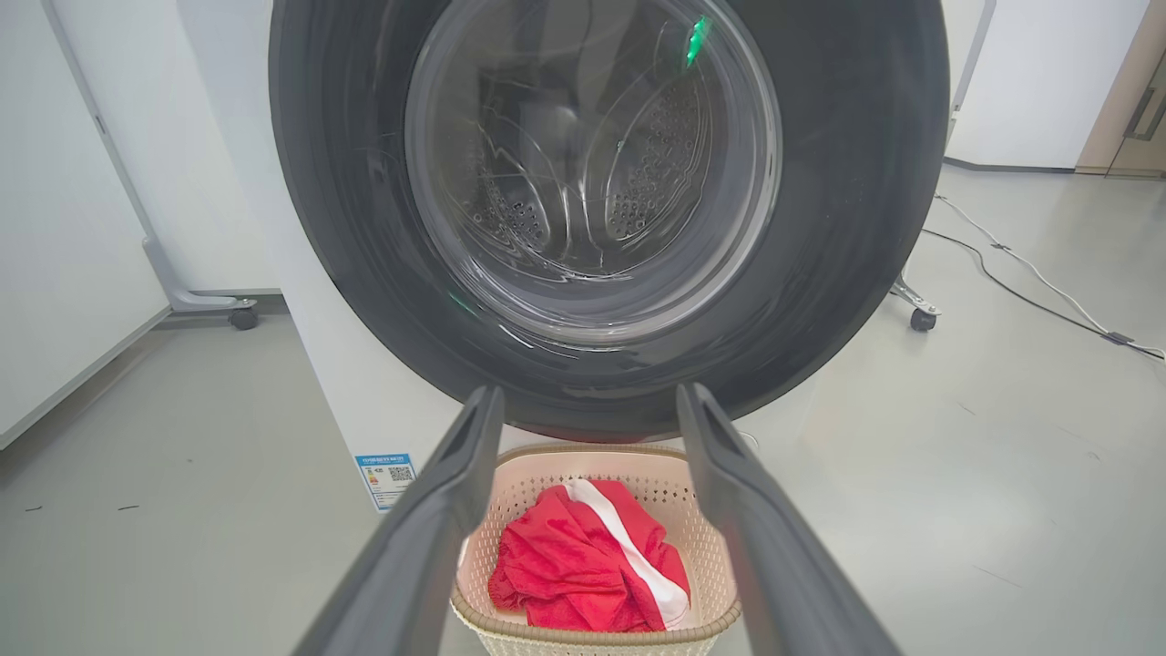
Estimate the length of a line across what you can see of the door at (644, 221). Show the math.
Physical size: about 48.3 cm
Endpoints: (300, 221), (924, 221)
Size in pixels = 924 - 300 = 624 px
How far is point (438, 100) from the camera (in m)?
0.380
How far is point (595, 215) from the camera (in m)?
0.466
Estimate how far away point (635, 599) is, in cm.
44.5
